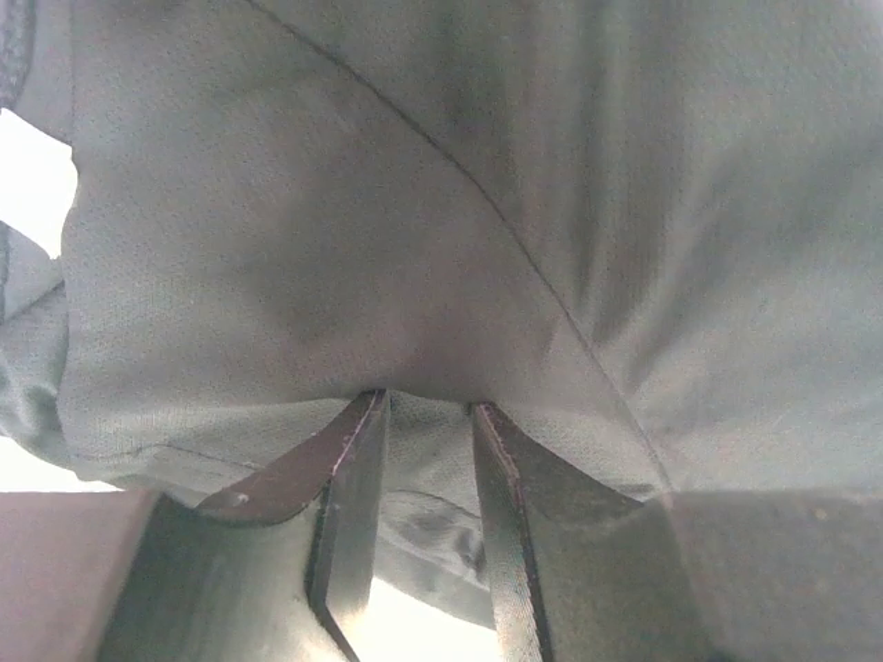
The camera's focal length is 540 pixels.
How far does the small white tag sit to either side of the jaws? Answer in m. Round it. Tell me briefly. Probably 0.08 m to the left.
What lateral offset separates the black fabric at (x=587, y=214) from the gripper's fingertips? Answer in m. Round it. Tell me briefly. From here, 0.03 m to the right.
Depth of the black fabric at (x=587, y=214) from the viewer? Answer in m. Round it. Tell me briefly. 0.11 m from the camera.
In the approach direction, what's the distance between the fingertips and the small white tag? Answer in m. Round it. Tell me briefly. Approximately 0.02 m.
